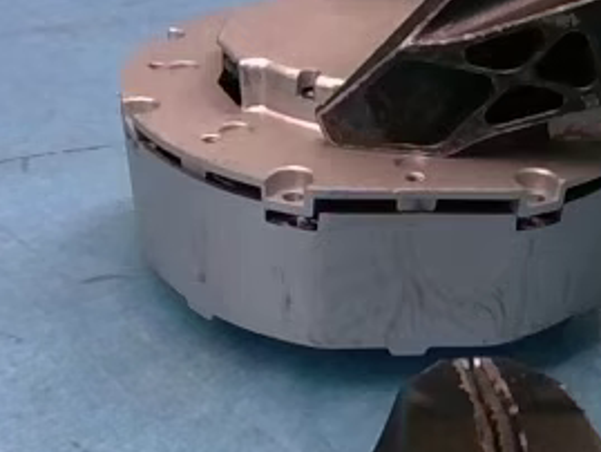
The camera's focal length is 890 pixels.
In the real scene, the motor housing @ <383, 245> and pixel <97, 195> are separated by 9.0 centimeters, point to point.
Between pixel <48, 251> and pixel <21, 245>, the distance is 0.6 centimeters.
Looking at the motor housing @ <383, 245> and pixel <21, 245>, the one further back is pixel <21, 245>.
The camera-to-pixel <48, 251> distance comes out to 17.7 centimeters.
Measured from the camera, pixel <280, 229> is 12.9 centimeters away.
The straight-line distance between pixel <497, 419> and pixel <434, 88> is 5.7 centimeters.
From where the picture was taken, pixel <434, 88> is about 12.3 centimeters away.
